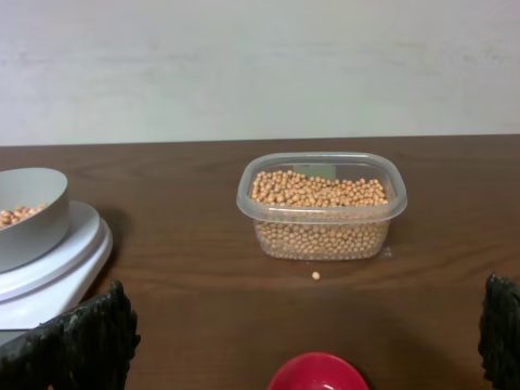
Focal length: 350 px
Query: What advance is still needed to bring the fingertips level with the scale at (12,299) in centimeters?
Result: 15.0
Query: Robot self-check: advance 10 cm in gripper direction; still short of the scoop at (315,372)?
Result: No
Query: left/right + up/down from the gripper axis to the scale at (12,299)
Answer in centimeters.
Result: 23.8 left, then 12.7 down
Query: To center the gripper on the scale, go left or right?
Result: left
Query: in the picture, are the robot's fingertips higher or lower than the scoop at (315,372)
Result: Higher
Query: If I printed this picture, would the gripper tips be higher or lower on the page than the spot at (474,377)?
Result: Higher
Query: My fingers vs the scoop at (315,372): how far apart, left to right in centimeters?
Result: 0.9 right
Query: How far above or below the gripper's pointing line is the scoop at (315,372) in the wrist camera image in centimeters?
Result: 12.6 down
